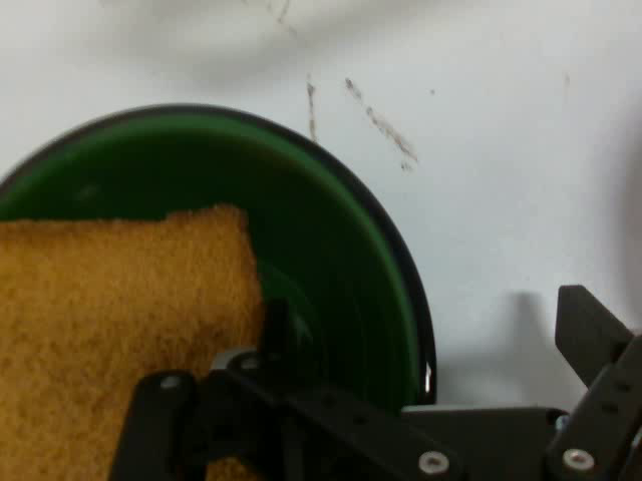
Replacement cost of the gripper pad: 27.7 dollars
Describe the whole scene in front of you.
A round, dark green bowl with a black rim sits on a white surface that has some brownish scuff marks. A tan piece with a porous texture, like a sponge or a slice of bread, lies in or over the bowl. Your black gripper parts, with silver screws, reach in along the bottom of the view.
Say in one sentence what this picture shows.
A close view of a dark green bowl with a tan, sponge-like piece in it on a white surface, with black gripper parts in front.
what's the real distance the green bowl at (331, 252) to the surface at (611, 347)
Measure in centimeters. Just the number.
7.9
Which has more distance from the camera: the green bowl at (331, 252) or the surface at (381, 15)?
surface at (381, 15)
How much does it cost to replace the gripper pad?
Replacing the gripper pad costs 27.7 dollars.
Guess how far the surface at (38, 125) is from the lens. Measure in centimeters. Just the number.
23.4
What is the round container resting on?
It is resting on a white surface.
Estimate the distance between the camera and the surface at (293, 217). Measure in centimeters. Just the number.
18.6
